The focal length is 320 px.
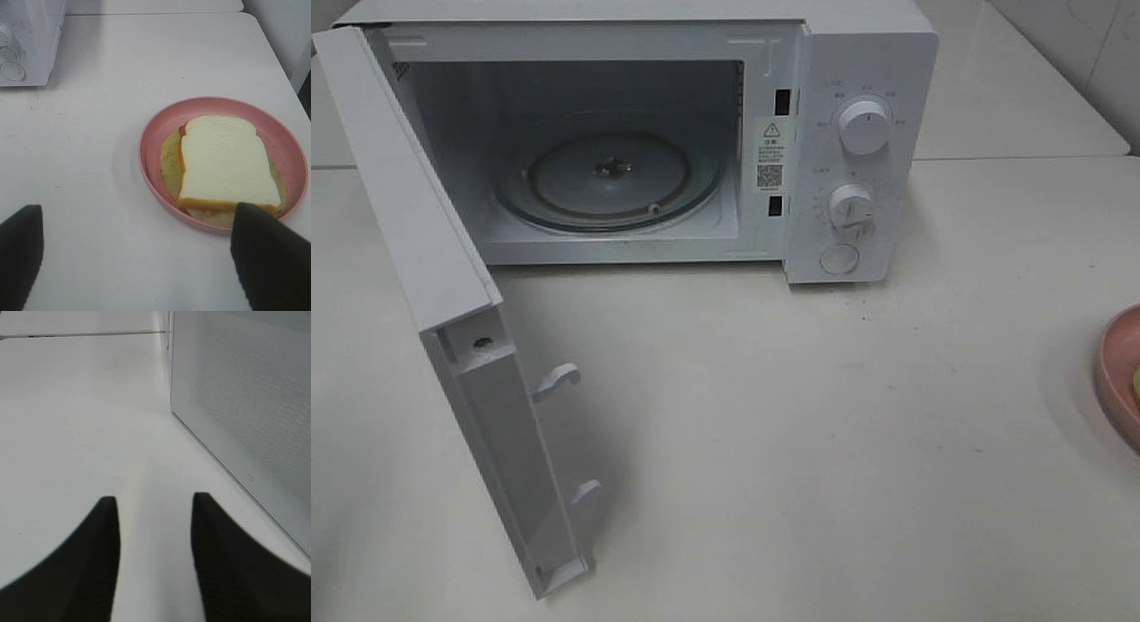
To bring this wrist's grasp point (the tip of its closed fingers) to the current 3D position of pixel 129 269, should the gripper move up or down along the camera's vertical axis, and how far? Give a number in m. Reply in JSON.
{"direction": "down", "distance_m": 0.093}

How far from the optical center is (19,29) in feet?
1.39

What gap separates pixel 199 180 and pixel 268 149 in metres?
0.14

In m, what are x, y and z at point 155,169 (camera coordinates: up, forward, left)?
(-0.019, 0.415, 0.000)

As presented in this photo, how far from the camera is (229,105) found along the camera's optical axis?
47.2cm

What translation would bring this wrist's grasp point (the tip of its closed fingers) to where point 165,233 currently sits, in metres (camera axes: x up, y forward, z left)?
(-0.062, 0.251, -0.017)

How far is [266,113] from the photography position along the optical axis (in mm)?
457

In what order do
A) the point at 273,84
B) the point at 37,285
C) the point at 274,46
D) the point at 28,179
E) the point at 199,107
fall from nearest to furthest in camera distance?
the point at 37,285
the point at 28,179
the point at 199,107
the point at 273,84
the point at 274,46

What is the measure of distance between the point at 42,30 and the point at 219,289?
0.42 metres

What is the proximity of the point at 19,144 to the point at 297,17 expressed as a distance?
19.23 inches

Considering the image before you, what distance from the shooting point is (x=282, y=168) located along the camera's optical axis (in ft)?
1.40

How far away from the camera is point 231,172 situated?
1.216 feet

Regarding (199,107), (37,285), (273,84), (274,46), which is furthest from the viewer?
(274,46)

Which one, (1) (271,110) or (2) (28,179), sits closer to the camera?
(2) (28,179)

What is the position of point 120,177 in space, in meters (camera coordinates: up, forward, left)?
(-0.029, 0.417, 0.046)

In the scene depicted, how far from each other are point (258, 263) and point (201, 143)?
29.4cm

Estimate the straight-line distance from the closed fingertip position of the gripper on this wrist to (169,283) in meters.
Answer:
0.24

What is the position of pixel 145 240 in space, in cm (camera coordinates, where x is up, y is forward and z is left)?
(-9.5, 36.5, 1.1)

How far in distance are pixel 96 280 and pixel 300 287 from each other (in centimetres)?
29.0

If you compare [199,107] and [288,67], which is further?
[288,67]

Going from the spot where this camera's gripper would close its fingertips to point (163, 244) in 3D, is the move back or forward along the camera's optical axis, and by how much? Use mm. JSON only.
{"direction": "forward", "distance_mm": 242}

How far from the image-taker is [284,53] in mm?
596

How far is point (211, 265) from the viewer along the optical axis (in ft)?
1.15

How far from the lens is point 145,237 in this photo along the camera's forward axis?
1.208ft

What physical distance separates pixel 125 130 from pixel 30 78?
17.1 centimetres

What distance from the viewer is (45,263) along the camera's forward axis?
34.6cm
